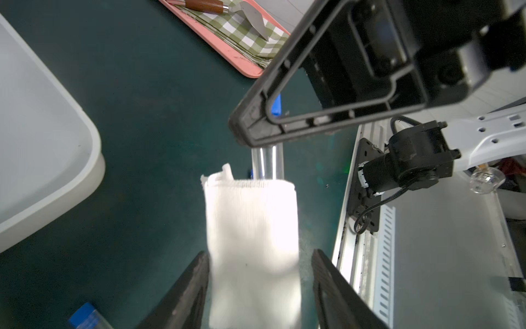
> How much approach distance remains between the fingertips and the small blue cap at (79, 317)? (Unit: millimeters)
27 mm.
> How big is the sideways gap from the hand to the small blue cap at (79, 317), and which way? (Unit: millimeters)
166 mm to the left.
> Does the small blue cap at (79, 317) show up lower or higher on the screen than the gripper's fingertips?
Lower.
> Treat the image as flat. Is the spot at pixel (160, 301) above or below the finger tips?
Below.
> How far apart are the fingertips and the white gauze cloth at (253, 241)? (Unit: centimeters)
1.9 cm.
